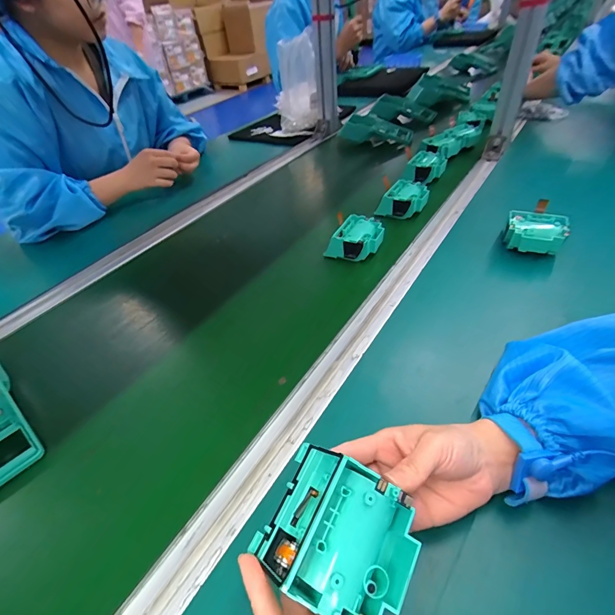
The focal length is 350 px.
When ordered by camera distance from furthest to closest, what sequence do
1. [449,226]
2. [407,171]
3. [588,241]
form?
[588,241], [407,171], [449,226]

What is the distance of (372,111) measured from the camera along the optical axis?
1.03 meters

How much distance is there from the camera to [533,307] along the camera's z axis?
100.1 centimetres

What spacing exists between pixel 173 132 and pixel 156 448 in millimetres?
767

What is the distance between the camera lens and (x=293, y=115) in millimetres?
1027

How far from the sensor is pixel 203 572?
266 millimetres

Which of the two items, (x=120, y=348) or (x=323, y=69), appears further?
(x=323, y=69)

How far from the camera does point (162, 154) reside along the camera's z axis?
718 millimetres

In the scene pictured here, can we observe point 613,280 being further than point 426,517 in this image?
Yes

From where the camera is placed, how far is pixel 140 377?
0.77m

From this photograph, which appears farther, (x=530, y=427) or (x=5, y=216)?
(x=5, y=216)

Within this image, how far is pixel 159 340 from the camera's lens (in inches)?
31.24

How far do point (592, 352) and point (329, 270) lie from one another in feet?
1.48

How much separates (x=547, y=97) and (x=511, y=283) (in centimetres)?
48.1

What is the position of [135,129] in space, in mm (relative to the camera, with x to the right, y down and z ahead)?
(-407, -421, 830)

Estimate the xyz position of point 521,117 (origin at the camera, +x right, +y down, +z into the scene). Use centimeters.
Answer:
(56.4, -50.0, 92.6)

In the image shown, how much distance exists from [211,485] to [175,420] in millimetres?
168

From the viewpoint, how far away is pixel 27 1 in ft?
1.98

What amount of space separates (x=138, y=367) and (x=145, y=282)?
0.619ft

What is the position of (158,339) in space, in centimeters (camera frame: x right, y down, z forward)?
(-33.5, 7.2, 79.3)

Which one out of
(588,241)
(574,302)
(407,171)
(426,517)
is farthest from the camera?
(574,302)

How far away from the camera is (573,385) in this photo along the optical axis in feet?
0.92

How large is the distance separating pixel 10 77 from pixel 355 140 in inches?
28.60
